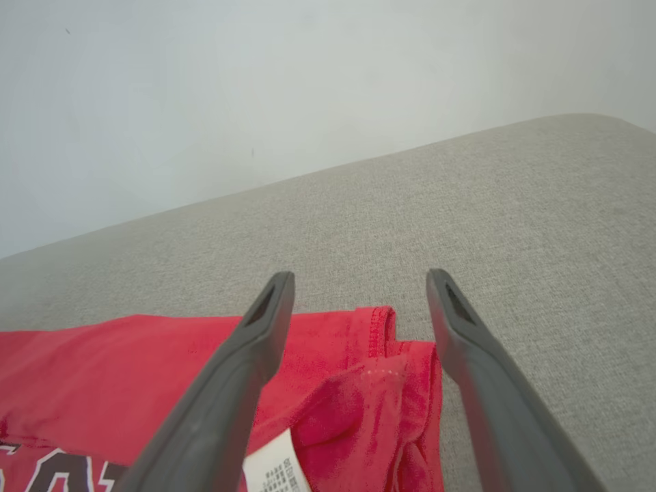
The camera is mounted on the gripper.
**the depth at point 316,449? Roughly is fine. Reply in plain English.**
About 5 inches from the camera.

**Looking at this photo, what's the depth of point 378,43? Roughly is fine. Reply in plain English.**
Somewhere near 20 inches.

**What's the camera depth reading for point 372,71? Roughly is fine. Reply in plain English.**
It's 21 inches away.

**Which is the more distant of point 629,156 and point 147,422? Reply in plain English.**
Point 629,156.

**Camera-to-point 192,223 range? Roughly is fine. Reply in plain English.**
Roughly 16 inches from the viewpoint.

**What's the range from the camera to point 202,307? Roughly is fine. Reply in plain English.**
Somewhere near 10 inches.

